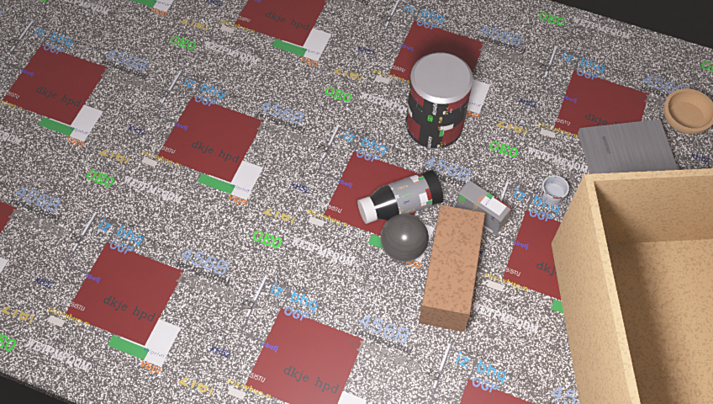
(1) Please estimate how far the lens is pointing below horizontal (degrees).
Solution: 62
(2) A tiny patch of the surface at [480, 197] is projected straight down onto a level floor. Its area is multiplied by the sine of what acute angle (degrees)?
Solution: 90
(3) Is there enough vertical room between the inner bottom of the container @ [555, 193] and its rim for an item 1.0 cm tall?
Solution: Yes
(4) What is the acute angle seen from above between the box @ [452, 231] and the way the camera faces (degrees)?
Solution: 11
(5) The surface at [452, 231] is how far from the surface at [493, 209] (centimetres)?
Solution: 6.7
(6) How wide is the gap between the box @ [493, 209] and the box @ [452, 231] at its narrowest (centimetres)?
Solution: 1.1
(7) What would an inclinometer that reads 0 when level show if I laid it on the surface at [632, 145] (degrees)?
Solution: 0
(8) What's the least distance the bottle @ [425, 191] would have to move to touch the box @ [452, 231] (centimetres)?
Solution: 1.9
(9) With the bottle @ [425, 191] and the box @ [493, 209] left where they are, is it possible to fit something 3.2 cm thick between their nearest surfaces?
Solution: No
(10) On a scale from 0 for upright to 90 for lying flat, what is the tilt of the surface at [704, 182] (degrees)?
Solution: 0
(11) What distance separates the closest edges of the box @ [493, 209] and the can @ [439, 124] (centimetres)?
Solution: 7.1
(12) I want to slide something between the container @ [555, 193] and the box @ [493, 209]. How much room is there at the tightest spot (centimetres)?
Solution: 5.5
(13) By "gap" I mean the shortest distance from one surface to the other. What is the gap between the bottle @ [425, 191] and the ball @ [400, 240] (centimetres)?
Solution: 0.4
